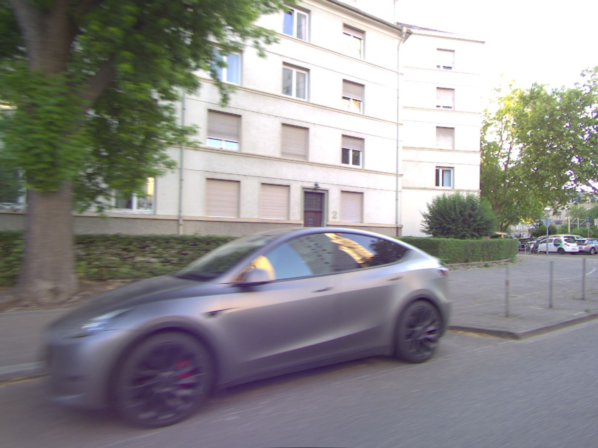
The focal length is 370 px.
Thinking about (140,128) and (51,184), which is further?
(140,128)

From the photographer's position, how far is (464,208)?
62.6 ft

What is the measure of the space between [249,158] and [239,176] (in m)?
0.99

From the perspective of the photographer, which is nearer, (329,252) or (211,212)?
(329,252)

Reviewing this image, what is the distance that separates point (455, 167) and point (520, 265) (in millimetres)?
14757

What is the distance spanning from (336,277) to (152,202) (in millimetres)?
13596

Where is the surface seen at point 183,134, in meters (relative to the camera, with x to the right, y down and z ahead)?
(-2.65, -1.97, 8.57)

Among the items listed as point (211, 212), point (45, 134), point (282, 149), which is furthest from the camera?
point (282, 149)

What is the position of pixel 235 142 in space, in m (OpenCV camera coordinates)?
(-3.01, -3.74, 17.60)

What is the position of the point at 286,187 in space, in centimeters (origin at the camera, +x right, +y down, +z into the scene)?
(-62, -181, 1881)

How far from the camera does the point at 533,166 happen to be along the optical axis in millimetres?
35324

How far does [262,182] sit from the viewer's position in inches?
717

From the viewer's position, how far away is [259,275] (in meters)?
3.35

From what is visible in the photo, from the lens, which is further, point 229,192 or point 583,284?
point 229,192

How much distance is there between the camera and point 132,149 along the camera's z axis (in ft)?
31.7

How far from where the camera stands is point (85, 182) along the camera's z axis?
8717 mm

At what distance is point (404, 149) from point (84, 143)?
80.8ft

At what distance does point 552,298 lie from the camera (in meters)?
7.93

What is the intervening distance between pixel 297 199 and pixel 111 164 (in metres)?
10.8

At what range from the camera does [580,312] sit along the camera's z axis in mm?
6698

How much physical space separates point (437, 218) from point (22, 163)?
18298 millimetres

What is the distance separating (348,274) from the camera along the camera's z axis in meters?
4.02

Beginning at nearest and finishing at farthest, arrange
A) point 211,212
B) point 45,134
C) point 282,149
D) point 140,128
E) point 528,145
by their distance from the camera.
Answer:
point 45,134
point 140,128
point 211,212
point 282,149
point 528,145
